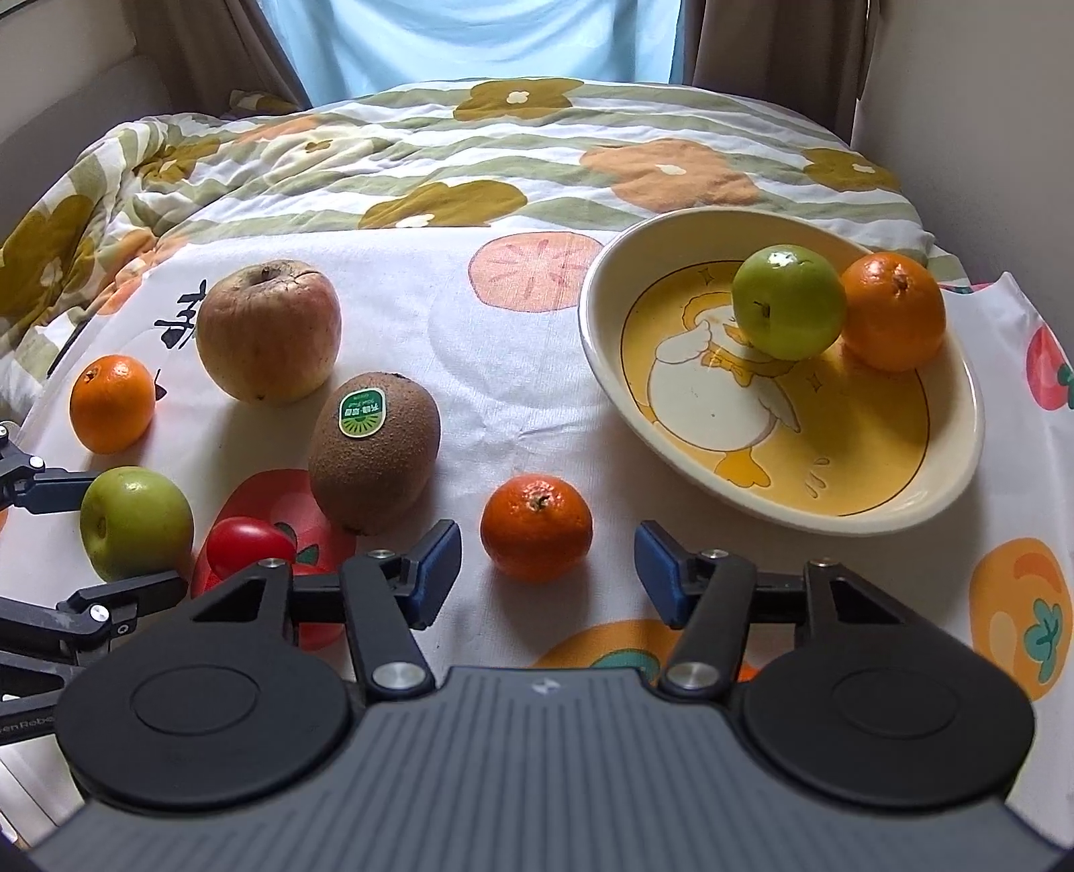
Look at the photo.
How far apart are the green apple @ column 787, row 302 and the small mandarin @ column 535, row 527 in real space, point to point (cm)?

14.0 cm

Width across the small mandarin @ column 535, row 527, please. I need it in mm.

36 mm

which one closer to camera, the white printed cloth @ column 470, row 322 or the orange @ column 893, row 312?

the orange

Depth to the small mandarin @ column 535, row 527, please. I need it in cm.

14.7 cm

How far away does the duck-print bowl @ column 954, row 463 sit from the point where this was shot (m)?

0.156 m

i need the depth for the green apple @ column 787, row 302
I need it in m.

0.191 m

